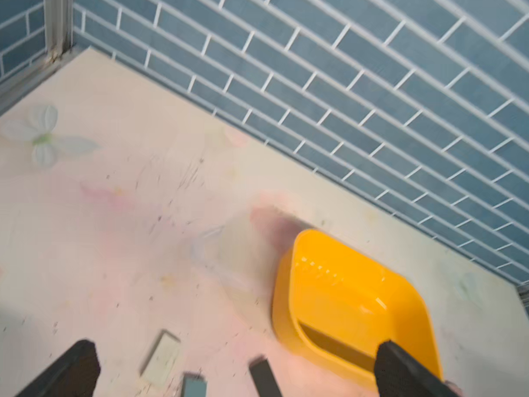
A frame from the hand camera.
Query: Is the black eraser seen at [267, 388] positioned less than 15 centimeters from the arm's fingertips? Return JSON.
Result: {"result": false}
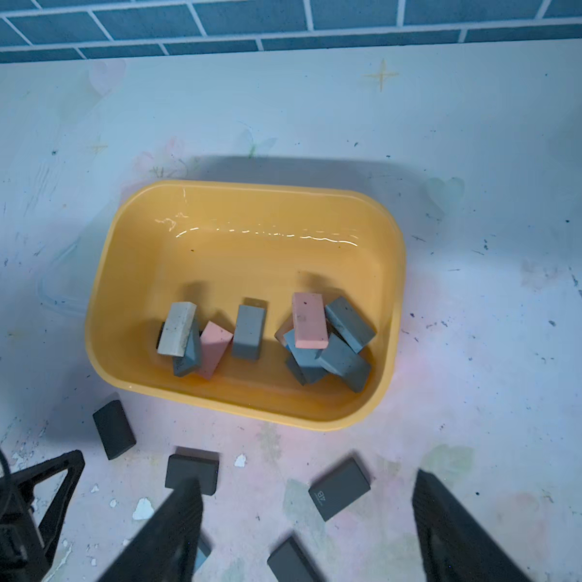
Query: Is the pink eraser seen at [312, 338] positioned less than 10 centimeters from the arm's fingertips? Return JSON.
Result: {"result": false}
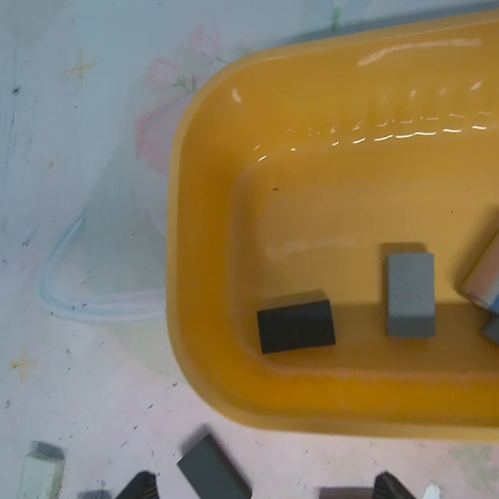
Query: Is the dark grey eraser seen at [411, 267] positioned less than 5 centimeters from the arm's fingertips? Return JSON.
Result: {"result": false}
